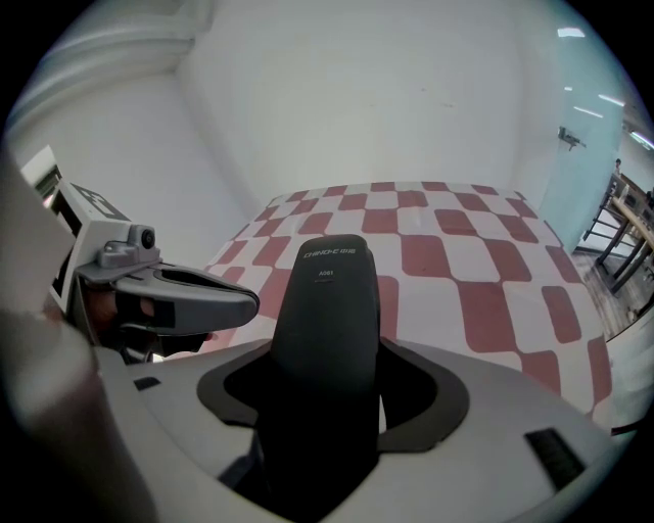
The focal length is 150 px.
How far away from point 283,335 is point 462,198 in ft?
1.362

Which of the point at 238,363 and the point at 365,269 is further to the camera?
the point at 365,269

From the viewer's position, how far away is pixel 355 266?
9.9 cm

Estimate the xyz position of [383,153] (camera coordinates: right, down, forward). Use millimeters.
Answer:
(310, -615, 743)

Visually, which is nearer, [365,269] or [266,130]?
[365,269]

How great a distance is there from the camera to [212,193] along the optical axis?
1.030m

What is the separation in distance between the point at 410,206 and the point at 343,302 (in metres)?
0.291

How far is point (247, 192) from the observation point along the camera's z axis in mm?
1181

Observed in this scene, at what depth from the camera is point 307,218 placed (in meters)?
0.358

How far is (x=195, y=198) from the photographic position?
90.9 cm

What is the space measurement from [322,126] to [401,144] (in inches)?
17.68

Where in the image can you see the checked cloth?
(480,267)

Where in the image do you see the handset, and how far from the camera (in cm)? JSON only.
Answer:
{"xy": [328, 305], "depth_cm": 8.5}

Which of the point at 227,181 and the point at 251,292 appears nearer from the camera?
the point at 251,292

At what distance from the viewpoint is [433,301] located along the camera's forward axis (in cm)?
15.2

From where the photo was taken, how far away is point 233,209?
124.7 centimetres

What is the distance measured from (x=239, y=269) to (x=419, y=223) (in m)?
0.356

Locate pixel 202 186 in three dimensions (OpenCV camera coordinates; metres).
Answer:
(-0.994, -0.598, 0.945)

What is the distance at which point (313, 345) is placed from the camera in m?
0.074
